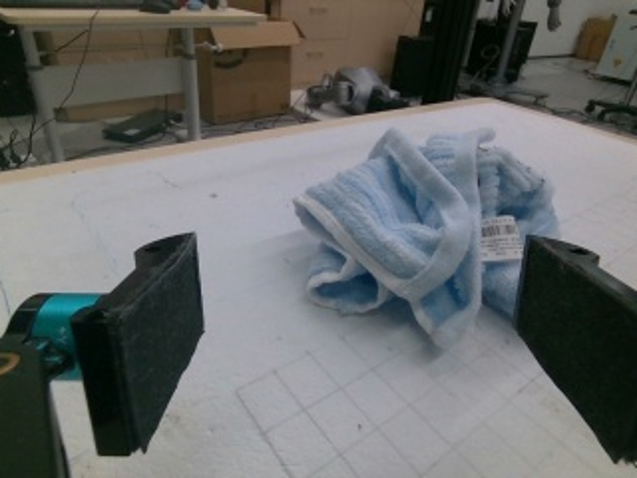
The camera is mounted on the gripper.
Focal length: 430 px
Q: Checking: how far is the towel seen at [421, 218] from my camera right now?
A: 0.242 m
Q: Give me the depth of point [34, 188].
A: 0.323 m
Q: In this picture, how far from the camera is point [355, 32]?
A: 2.982 m
